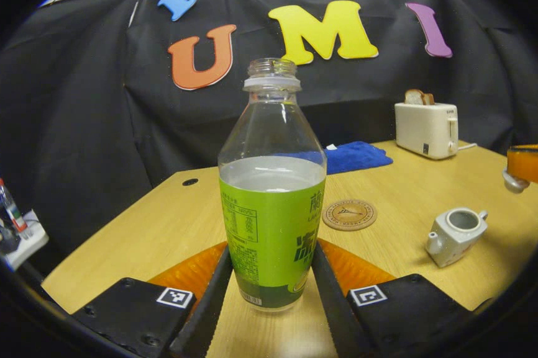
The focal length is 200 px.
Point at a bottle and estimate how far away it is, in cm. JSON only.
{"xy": [271, 159], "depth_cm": 9.1}
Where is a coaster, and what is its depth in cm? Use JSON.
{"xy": [351, 214], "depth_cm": 26.8}
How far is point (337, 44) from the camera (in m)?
0.515
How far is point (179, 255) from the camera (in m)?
0.231
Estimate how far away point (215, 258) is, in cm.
11.5
